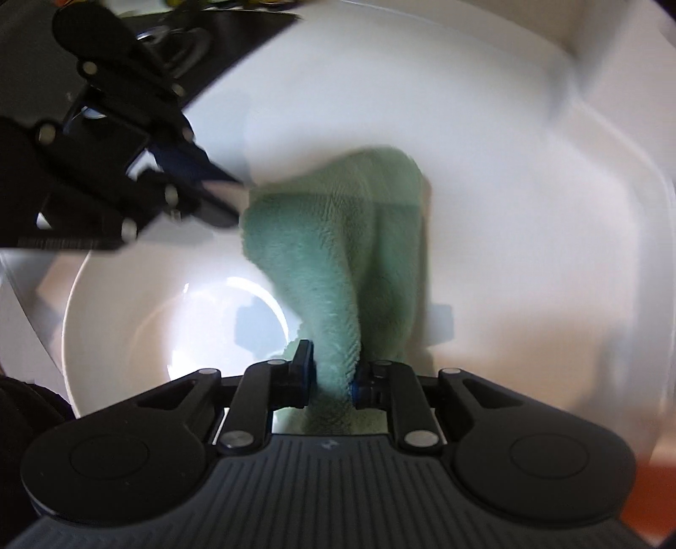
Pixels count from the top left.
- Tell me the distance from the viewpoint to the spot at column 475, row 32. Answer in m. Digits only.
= 0.31
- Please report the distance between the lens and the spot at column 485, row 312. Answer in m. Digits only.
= 0.30
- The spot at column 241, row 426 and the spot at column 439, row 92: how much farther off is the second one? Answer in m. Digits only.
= 0.33
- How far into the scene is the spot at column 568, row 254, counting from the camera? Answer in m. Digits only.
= 0.29
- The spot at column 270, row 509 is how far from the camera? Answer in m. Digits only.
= 0.04
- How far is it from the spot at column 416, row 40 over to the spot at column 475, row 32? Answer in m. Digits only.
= 0.10
